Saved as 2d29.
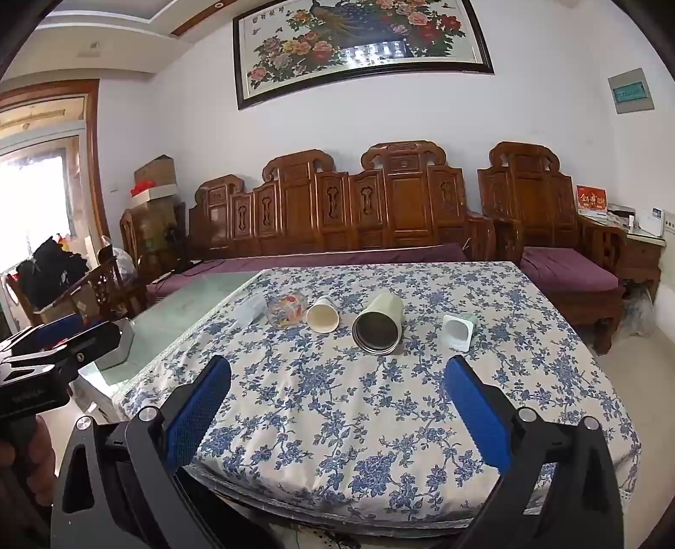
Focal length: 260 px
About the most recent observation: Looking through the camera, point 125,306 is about 120.0 cm away.
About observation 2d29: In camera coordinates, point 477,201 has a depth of 144.0 cm.
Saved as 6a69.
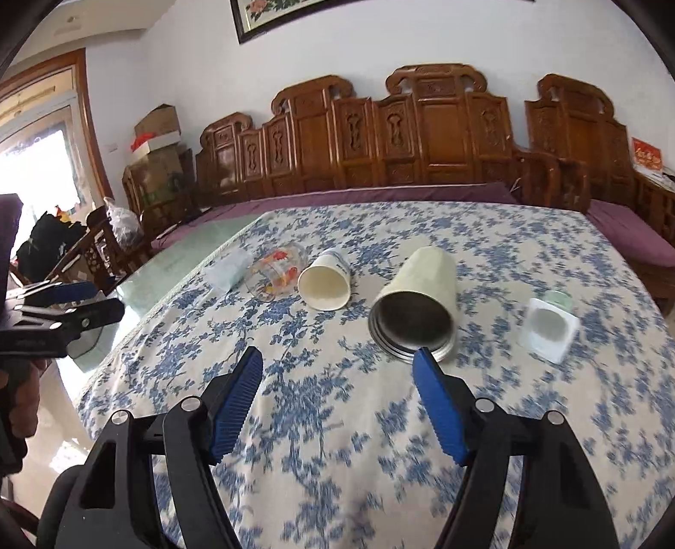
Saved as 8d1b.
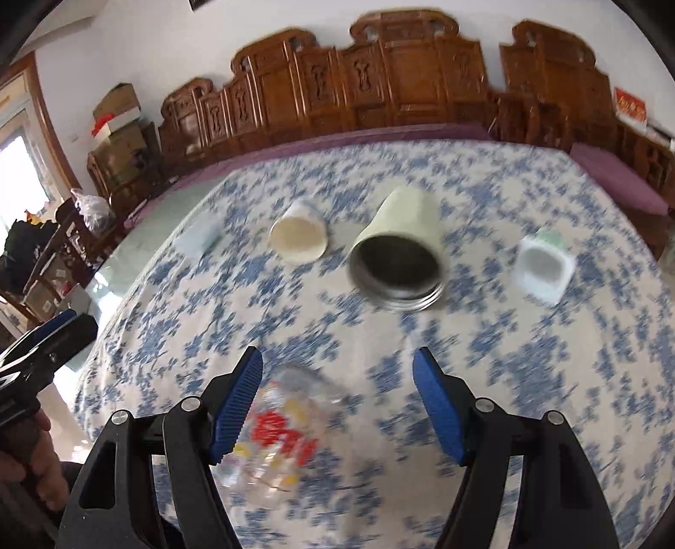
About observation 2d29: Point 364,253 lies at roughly 151.1 cm from the camera.
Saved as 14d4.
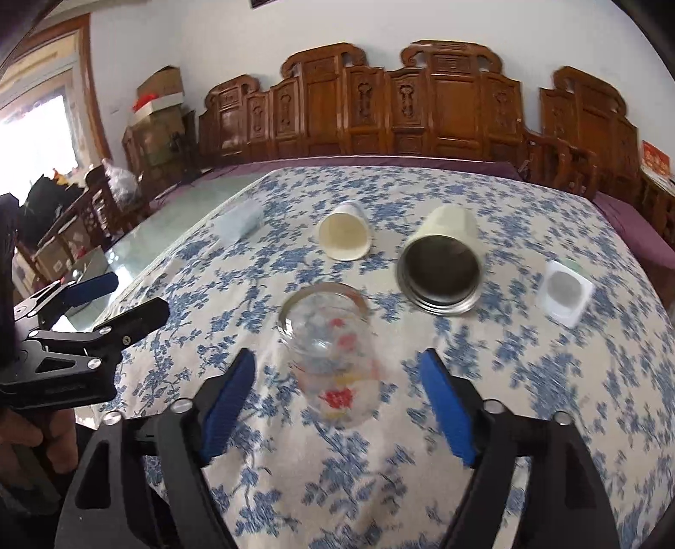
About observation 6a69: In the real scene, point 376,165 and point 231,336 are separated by 117.9 cm, point to point.
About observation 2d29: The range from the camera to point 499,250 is 92.6 cm.
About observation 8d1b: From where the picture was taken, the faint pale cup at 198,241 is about 41.3 cm away.
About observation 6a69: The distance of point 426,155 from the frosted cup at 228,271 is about 111.4 cm.
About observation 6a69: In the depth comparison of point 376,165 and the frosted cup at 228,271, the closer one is the frosted cup at 228,271.
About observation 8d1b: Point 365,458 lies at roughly 16.5 cm from the camera.
